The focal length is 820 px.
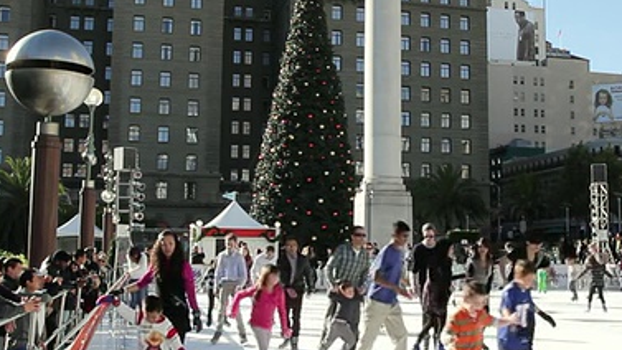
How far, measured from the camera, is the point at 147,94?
263ft

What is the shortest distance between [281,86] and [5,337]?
3135cm

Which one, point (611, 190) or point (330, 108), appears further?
point (611, 190)

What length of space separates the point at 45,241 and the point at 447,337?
131 inches

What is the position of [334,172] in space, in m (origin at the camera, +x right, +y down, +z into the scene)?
(1.05, -0.11, 36.54)

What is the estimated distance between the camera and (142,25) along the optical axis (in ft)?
266

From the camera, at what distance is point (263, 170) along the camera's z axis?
37879mm

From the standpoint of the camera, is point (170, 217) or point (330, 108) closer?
point (330, 108)

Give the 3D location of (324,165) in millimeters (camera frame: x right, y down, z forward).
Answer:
(606, -408, 36607)

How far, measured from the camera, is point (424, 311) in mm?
12061

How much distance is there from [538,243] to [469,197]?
62.0m

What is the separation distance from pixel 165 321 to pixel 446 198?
6529 cm

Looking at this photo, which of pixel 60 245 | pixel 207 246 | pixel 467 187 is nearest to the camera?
pixel 207 246

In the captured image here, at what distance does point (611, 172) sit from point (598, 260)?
58234 millimetres

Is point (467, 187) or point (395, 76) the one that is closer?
point (395, 76)

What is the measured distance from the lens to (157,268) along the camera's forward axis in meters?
9.11

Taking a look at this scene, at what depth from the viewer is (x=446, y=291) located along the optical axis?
37.4 feet

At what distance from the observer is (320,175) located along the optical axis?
3629 centimetres

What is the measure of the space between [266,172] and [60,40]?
3106 cm

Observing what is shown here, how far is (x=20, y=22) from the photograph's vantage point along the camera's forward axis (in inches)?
3145

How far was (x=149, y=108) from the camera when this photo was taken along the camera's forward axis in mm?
80033

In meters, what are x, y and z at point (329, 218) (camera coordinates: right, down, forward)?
(0.82, 1.92, 36.08)

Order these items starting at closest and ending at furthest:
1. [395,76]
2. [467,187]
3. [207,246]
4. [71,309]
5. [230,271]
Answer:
[71,309] < [230,271] < [395,76] < [207,246] < [467,187]
